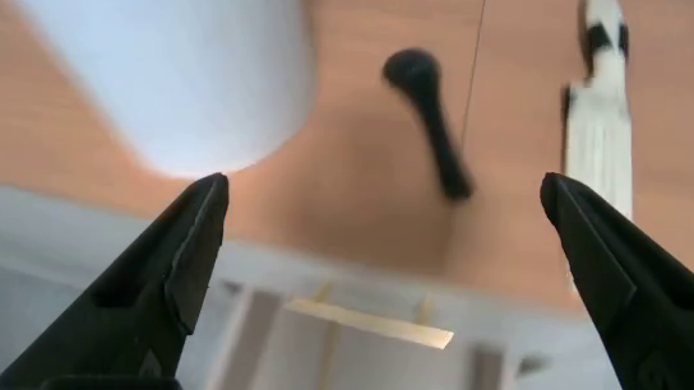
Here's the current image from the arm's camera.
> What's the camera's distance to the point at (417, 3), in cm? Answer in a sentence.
That's 37.2 centimetres.
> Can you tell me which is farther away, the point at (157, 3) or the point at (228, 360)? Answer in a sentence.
The point at (228, 360) is further.
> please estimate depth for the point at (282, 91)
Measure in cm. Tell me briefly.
Maybe 27.9 centimetres.
